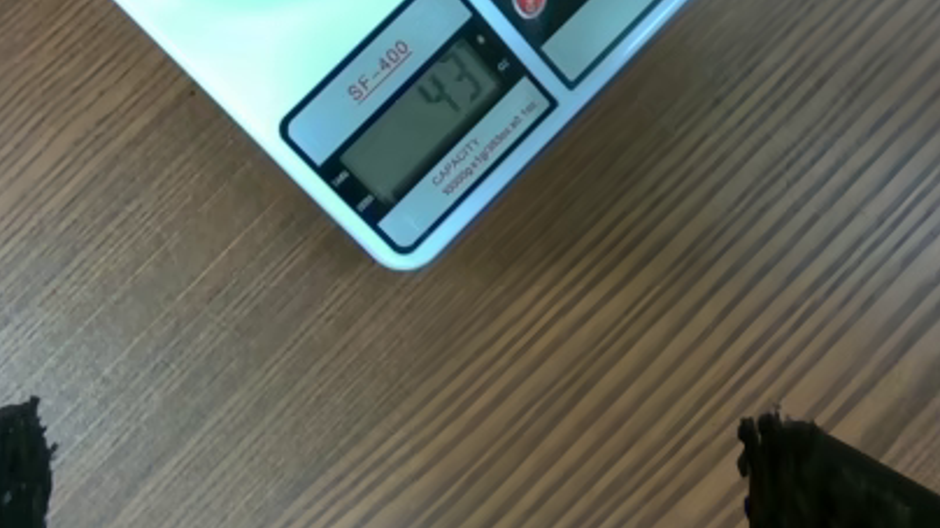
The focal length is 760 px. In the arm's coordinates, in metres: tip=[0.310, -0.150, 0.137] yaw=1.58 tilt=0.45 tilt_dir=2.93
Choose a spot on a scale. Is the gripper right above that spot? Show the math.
Scale: pixel (401, 1)
Spot straight below the gripper: (364, 280)
Offset right in the picture ≈ 0.009 m
Offset up in the picture ≈ 0.085 m
Picture right, in the arm's axes = (cos(yaw), sin(yaw)) = (cos(1.58), sin(1.58)) = (-0.009, 1.000)
Picture up, in the arm's axes = (-sin(yaw), cos(yaw)) = (-1.000, -0.009)
Move = offset right × picture right + offset up × picture up = 0.009 × (-0.009, 1.000) + 0.085 × (-1.000, -0.009) = (-0.085, 0.008) m
Target = tip + move = (0.310, -0.150) + (-0.085, 0.008) = (0.225, -0.142) m
Distance to move = √((-0.085)² + 0.008²) = 0.085 m
Lined up (within 0.02 m)? 0.085 ≥ 0.02, so no
